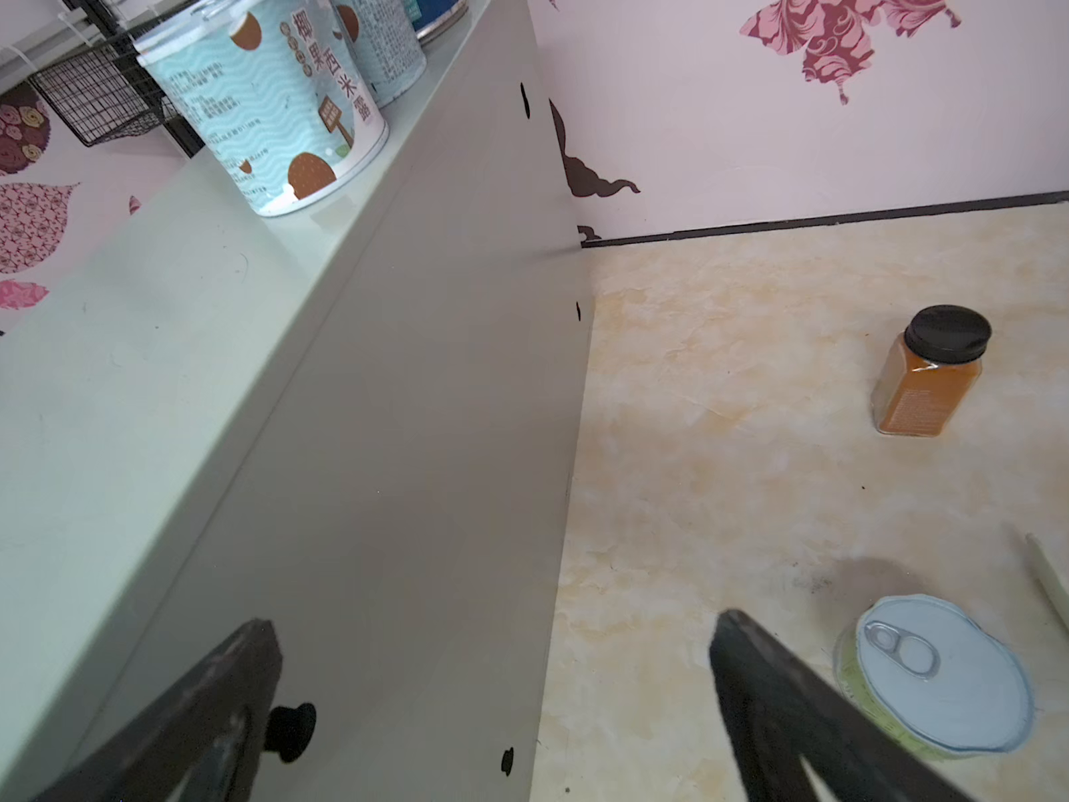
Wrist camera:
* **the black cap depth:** 31.5 cm.
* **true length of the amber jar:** 10.6 cm.
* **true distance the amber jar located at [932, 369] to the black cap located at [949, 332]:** 2.6 cm.
